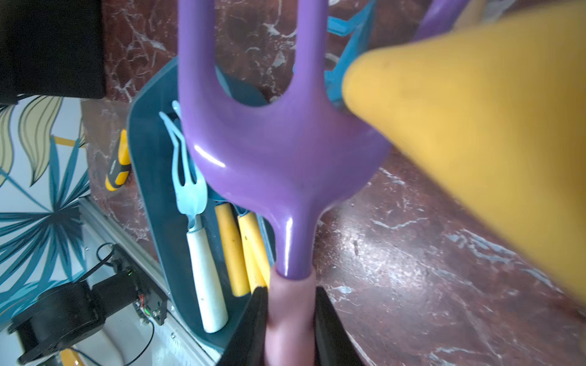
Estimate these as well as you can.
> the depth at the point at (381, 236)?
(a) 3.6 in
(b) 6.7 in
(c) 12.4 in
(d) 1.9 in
(b)
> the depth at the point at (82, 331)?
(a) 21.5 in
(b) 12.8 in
(b)
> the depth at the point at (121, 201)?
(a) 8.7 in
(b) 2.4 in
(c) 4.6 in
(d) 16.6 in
(d)
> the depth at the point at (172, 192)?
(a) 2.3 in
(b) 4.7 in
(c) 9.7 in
(c)
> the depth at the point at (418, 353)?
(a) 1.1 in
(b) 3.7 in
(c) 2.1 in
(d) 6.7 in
(d)
